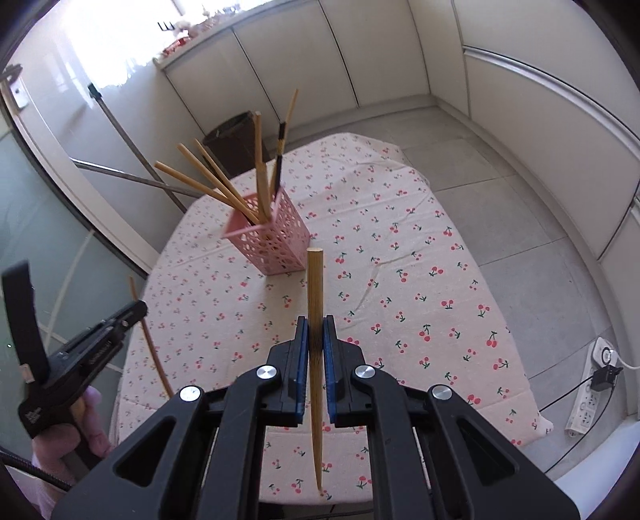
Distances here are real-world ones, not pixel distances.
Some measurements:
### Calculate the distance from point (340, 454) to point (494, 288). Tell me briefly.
About 19.3 inches.

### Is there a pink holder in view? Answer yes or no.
Yes.

